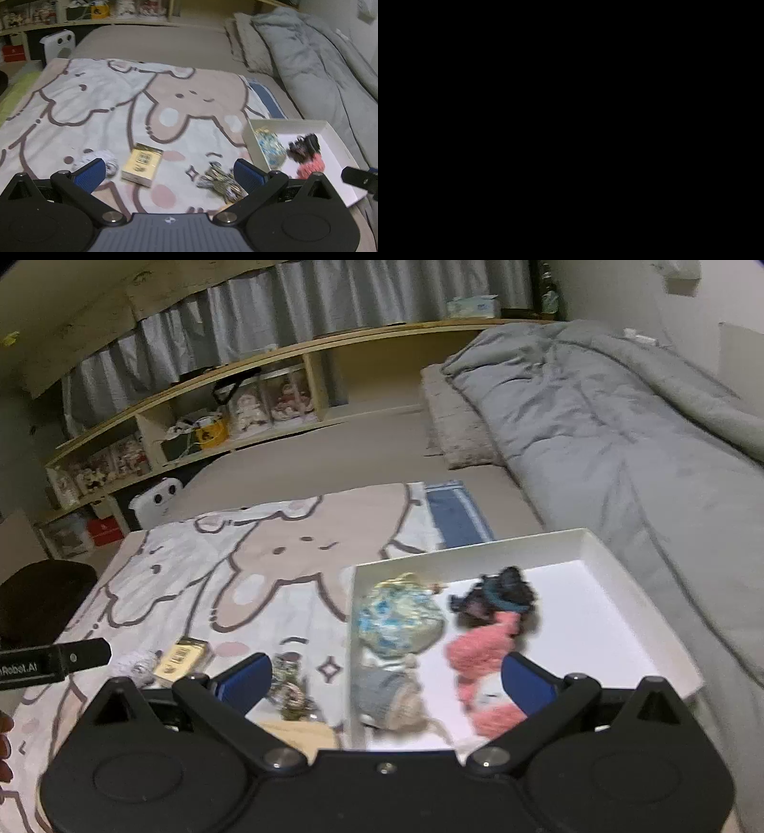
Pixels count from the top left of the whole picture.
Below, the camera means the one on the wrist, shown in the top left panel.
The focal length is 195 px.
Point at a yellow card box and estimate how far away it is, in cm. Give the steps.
Pixel: (141, 160)
Opposite edges: (128, 159), (156, 170)
Span in the image = √((156 − 128)² + (170 − 159)²) = 30 px
Actual span ≈ 5.2 cm
Depth = focal length × actual span / span in the image = 195 × 5.2 / 30 = 33.8 cm
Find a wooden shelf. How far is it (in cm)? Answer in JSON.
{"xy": [120, 21], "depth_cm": 103.6}
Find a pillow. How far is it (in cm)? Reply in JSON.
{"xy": [251, 46], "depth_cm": 80.2}
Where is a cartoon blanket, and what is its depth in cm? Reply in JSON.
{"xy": [108, 106], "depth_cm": 46.5}
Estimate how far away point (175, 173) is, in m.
0.350
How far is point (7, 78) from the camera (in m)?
0.817
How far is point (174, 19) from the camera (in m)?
1.141
